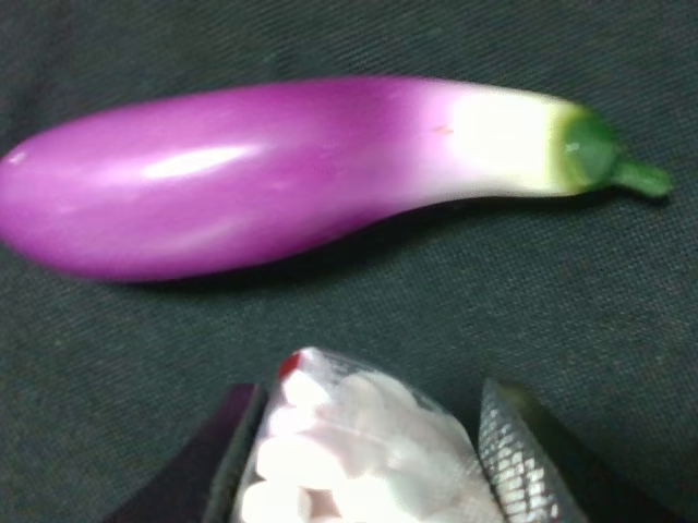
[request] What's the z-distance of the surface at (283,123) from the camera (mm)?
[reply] About 172 mm.
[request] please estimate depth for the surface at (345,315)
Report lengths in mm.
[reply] About 221 mm.
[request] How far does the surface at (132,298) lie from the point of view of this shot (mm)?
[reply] About 222 mm.
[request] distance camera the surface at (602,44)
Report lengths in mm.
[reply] About 209 mm.
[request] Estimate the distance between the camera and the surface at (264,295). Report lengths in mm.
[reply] About 221 mm.
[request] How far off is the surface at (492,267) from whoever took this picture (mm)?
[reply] About 218 mm.
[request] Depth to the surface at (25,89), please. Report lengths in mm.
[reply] About 215 mm.
